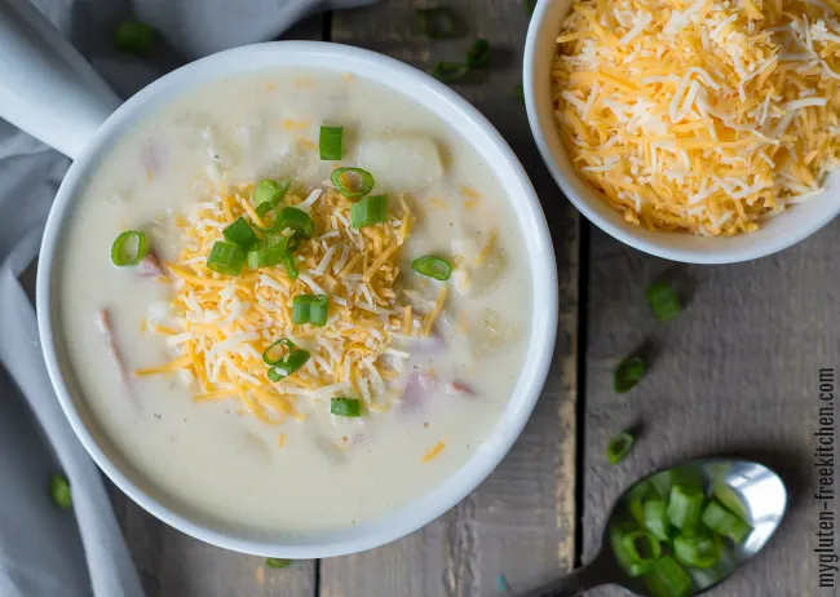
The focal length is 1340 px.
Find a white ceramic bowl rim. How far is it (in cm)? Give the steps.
Position in the image: (507, 181)
Edge pixels: (212, 57), (429, 518)
Span in pixels = sqrt((429 - 212)^2 + (518 - 57)^2) = 510 px
Actual span ≈ 13.1 cm
Depth = focal length * actual span / span in pixels = 1340 * 13.1 / 510 = 34.4 cm
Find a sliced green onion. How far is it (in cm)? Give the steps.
Position in the image: (725, 522)
Edge pixels: (704, 509), (748, 535)
Span in pixels = sqrt((748 - 704)^2 + (535 - 509)^2) = 51 px
Actual span ≈ 1.5 cm
Depth = focal length * actual span / span in pixels = 1340 * 1.5 / 51 = 39.4 cm
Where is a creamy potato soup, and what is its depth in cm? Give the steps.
Position in the image: (292, 304)
Edge pixels: (63, 327), (529, 277)
Span in pixels = sqrt((529 - 63)^2 + (327 - 277)^2) = 469 px
Actual span ≈ 12.0 cm
Depth = focal length * actual span / span in pixels = 1340 * 12.0 / 469 = 34.3 cm
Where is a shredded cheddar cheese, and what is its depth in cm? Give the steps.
Position in the image: (266, 299)
Edge pixels: (147, 327), (442, 296)
Span in pixels = sqrt((442 - 147)^2 + (327 - 296)^2) = 297 px
Actual span ≈ 7.4 cm
Depth = focal length * actual span / span in pixels = 1340 * 7.4 / 297 = 33.4 cm
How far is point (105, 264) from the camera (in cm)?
34.6
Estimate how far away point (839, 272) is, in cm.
41.0
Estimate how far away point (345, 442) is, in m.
0.346
